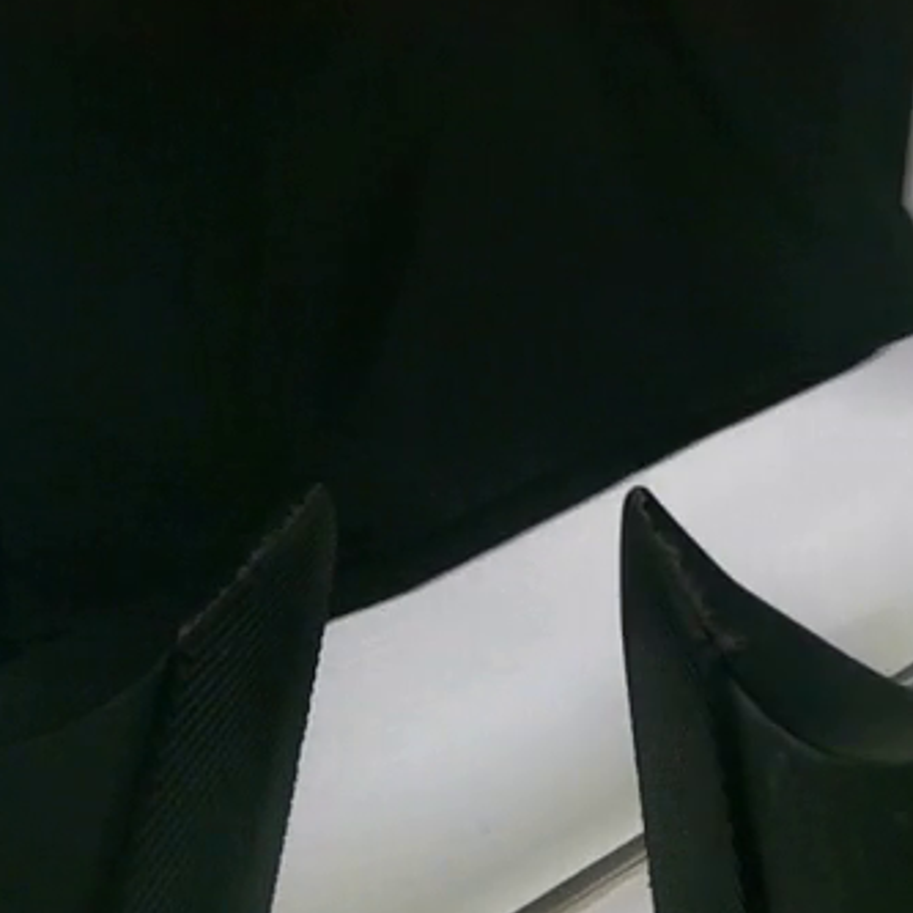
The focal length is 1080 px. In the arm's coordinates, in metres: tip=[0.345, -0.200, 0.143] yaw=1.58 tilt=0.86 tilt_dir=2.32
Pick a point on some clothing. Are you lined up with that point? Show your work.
Clothing: at (376, 127)
Spot straight below the gripper: (143, 321)
Gap right in the image ~ 0.058 m
Gap up in the image ~ 0.037 m
Image right, in the arm's axes = (cos(yaw), sin(yaw)) = (cos(1.58), sin(1.58)) = (-0.009, 1.000)
Image up, in the arm's axes = (-sin(yaw), cos(yaw)) = (-1.000, -0.009)
Move = gap right * image right + gap up * image up = 0.058 * (-0.009, 1.000) + 0.037 * (-1.000, -0.009) = (-0.038, 0.058) m
New position = tip + move = (0.345, -0.200) + (-0.038, 0.058) = (0.307, -0.142) m
Distance to move = sqrt((-0.038)**2 + 0.058**2) = 0.069 m
Lined up (within 0.02 m)? 0.069 >= 0.02, so no
